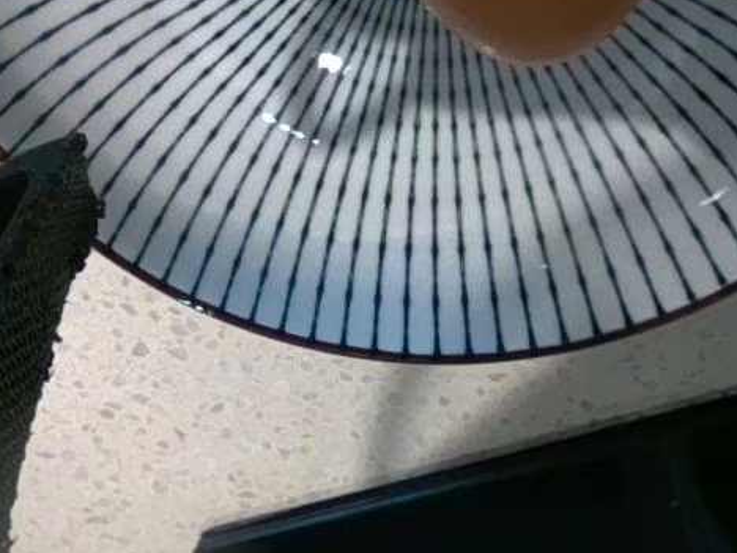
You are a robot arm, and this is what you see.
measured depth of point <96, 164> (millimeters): 190
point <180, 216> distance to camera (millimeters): 196
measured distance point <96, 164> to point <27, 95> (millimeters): 18
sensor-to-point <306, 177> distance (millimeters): 202
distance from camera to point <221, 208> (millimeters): 200
